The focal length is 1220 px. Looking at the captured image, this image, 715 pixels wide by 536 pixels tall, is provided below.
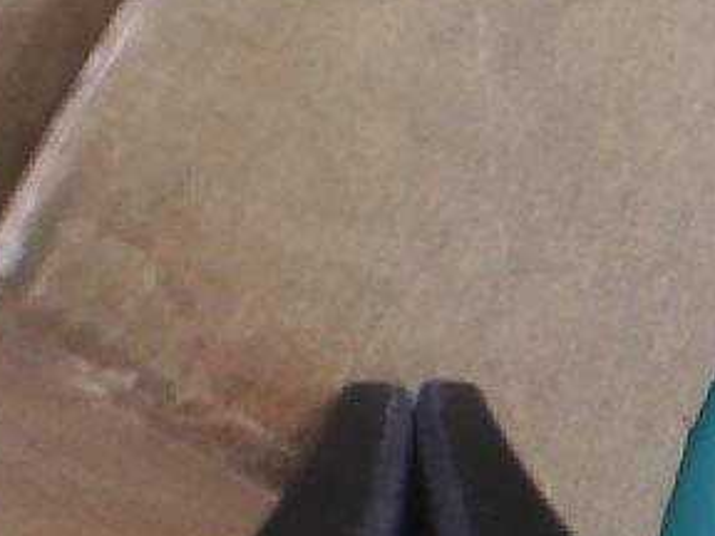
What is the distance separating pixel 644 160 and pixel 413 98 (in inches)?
2.65

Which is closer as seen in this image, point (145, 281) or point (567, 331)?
point (145, 281)

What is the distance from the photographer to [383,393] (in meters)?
0.116

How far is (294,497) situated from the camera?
0.096m

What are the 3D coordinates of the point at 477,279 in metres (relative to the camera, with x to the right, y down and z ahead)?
(0.014, 0.001, 0.144)

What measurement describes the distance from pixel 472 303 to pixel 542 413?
3.7cm

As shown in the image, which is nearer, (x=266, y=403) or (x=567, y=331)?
(x=266, y=403)

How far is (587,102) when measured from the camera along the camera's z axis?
15.4 cm

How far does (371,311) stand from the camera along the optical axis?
126 millimetres

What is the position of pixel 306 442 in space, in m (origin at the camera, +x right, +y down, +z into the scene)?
(-0.005, 0.017, 0.124)

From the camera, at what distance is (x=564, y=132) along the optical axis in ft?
0.498

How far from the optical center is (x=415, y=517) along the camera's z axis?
0.343 ft

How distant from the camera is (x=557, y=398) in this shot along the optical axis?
0.587 ft

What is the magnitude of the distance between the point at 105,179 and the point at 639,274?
12.0cm

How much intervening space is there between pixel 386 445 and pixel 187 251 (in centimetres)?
2.3

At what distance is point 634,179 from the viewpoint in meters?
0.177

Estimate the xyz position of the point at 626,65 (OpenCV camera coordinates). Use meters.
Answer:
(0.036, -0.027, 0.161)

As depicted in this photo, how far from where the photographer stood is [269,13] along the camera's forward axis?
9.9 cm

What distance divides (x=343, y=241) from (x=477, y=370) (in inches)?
1.60

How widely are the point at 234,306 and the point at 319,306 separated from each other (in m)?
0.013
